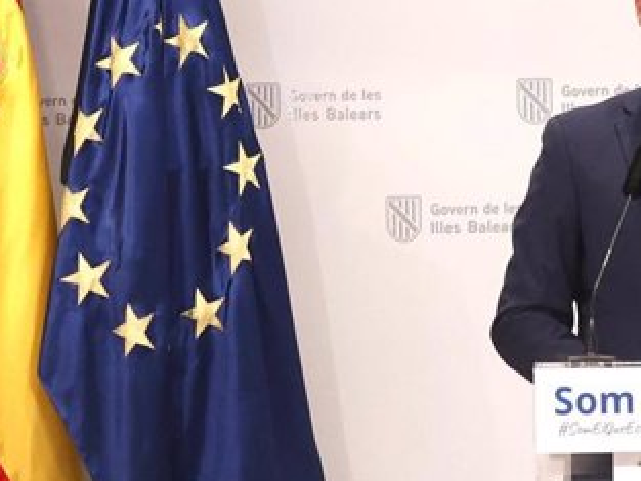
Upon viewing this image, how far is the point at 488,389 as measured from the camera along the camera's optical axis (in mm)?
4023

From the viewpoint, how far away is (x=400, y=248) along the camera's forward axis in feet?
13.4

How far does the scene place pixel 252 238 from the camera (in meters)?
3.83

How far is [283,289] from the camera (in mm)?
3871

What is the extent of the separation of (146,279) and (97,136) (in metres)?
0.36

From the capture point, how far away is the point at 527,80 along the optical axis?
4.04 m

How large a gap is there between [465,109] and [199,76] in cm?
68

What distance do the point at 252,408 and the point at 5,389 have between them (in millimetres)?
568

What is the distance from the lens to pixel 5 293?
3775 millimetres

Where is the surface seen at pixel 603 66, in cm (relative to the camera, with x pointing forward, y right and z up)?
(402, 71, 43)

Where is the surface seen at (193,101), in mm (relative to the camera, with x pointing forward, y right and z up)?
(3872, -300, 330)

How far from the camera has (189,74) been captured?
387 centimetres

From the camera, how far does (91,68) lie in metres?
3.83

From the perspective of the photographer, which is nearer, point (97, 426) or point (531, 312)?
point (531, 312)

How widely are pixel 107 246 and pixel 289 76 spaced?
689 millimetres

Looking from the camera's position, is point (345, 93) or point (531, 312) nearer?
point (531, 312)

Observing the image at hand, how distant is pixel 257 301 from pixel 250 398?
9.1 inches

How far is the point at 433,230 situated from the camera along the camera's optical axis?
13.3 feet

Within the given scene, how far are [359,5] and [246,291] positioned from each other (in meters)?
0.82

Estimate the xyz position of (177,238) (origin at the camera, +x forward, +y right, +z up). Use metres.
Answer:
(3.82, -0.34, 0.00)
